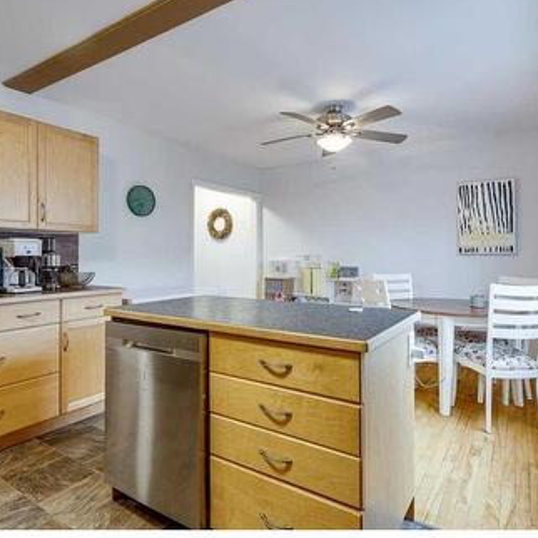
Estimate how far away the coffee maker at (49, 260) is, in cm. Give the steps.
Edges: (51, 238), (48, 291)
True size ~ 38.3 cm
Size in the image = sqrt((51 - 48)**2 + (291 - 238)**2) = 53 px
Focal length ~ 400 px
Depth = focal length * true size / size in the image = 400 * 38.3 / 53 = 289.1 cm
